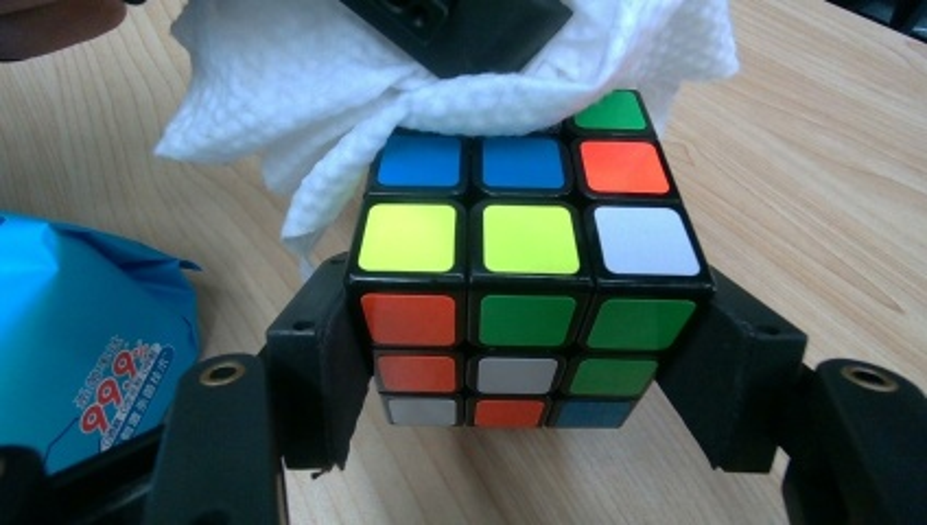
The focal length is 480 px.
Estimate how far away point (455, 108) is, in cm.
9.0
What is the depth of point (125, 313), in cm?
12.3
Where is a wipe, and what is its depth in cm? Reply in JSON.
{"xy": [307, 88], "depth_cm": 9.6}
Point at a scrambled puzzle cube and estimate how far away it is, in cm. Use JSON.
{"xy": [530, 285], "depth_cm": 6.9}
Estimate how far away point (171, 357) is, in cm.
14.1
